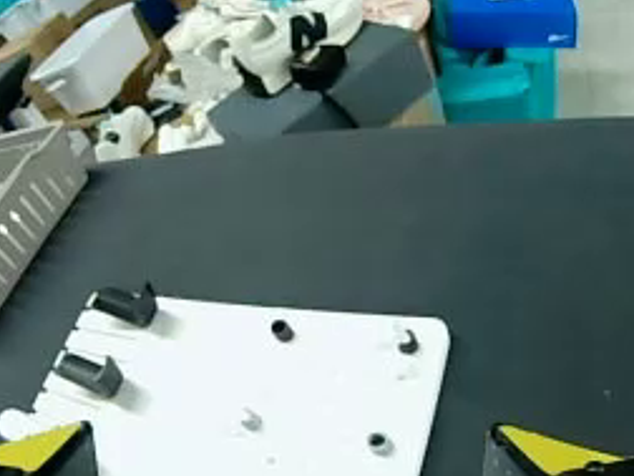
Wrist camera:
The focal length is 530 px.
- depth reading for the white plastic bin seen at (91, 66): 168.5 centimetres
